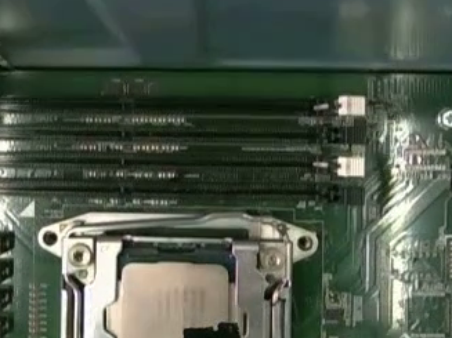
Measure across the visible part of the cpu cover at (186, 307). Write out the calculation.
Real size ≈ 8.3 cm
Endpoints: (62, 306), (292, 308)
Size in pixels = sqrt((292 - 62)^2 + (308 - 306)^2) = 230 px
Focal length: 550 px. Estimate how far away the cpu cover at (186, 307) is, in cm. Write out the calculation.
Distance from the camera = focal length * real size / size in pixels = 550 * 8.3 / 230 = 19.8 cm
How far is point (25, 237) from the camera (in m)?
0.204
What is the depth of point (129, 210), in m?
0.202
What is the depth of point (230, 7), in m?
0.119
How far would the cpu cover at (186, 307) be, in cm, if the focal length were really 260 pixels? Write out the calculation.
Distance from the camera = focal length * real size / size in pixels = 260 * 8.3 / 230 = 9.4 cm
